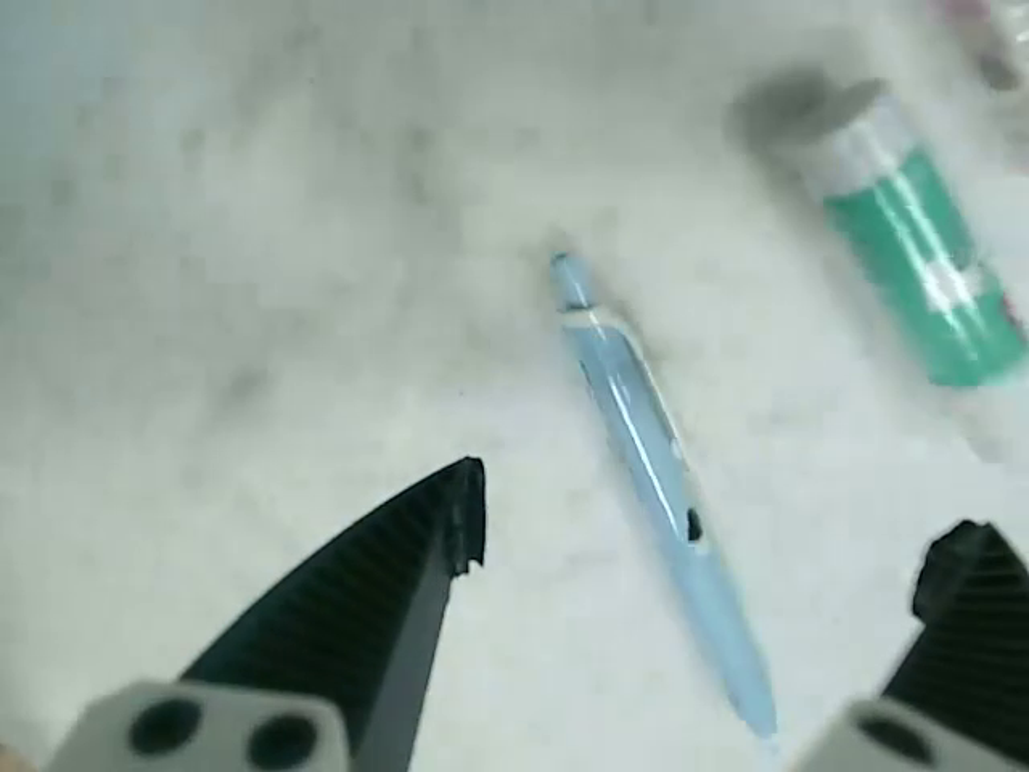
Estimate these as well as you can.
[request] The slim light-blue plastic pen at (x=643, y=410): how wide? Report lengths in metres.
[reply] 0.013
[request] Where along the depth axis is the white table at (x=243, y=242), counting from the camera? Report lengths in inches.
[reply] 6.1
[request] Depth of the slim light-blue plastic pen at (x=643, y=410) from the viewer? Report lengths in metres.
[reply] 0.171
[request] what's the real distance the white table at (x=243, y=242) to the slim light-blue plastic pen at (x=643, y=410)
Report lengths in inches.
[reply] 3.8
